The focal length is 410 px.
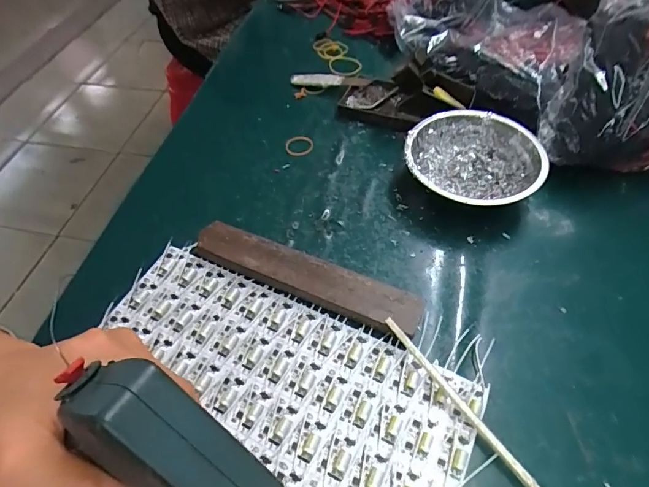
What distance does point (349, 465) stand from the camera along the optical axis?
265 mm

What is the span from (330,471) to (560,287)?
23.3cm

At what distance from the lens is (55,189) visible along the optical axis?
4.598 ft

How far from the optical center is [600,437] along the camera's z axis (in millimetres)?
270

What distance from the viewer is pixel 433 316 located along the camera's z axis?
12.68 inches

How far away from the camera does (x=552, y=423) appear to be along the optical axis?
275mm

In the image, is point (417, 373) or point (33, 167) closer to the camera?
point (417, 373)

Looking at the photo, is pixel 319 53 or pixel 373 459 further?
pixel 319 53

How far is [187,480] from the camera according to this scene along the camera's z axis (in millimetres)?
143

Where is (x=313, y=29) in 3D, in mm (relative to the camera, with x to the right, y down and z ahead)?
(-16, -301, 571)

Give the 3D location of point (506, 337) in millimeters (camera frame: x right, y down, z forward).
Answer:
(141, 72, 314)

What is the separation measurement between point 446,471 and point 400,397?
0.175ft

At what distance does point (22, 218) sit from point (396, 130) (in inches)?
56.30

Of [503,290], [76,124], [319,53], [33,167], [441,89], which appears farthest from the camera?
[76,124]

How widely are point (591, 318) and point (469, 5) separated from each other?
16.82 inches

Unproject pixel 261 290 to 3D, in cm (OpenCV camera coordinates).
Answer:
(-5.4, 4.0, 34.7)

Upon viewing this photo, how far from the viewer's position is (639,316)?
0.316 meters

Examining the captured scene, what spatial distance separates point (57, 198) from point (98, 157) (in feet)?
0.670

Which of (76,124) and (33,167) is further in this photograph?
(76,124)

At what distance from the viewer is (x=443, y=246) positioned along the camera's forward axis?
36.7 centimetres

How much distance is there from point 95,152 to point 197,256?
1399 millimetres

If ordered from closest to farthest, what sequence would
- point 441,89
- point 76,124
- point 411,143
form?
point 411,143 < point 441,89 < point 76,124

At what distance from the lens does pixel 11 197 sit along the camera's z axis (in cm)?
141.6
